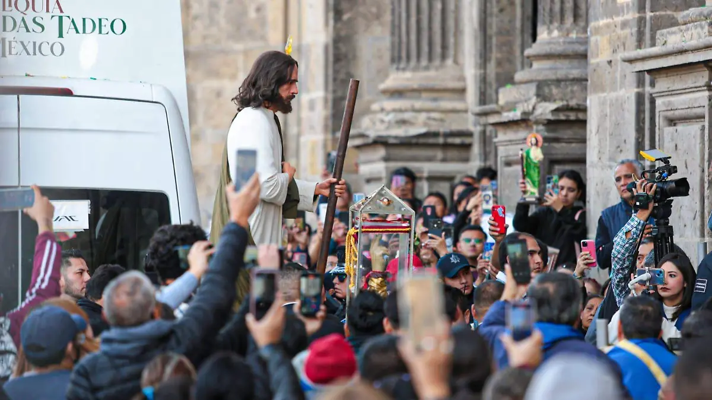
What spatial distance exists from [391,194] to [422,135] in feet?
47.1

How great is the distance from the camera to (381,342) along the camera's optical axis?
934 cm

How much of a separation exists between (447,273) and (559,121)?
7.70 m

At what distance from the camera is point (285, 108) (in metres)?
13.9

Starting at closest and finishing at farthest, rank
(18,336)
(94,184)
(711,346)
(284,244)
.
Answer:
(711,346), (18,336), (94,184), (284,244)

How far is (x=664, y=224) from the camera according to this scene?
15297 millimetres

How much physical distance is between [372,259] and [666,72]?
3.55 m

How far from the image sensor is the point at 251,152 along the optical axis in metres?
10.1

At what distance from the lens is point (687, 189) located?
1528 cm

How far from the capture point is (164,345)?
967 centimetres

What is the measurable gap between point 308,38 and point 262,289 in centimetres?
2736

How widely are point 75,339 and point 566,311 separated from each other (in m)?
1.78

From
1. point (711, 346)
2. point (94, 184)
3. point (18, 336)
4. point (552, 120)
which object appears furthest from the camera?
point (552, 120)

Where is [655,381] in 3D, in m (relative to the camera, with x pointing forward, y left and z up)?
(10.57, -1.10, -0.66)

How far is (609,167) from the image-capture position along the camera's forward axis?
69.0 feet

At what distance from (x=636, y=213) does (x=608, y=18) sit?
5.79 m

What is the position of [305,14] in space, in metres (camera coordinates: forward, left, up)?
(37.41, 0.66, 2.40)

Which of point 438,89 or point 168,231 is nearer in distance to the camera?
point 168,231

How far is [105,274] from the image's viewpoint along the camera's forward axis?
1368 cm

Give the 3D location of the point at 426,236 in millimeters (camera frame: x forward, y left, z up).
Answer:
(19219, -468, -243)

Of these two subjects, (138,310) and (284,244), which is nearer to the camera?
(138,310)

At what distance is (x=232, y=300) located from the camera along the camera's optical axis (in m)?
10.2

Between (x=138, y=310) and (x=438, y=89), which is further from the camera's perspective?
(x=438, y=89)
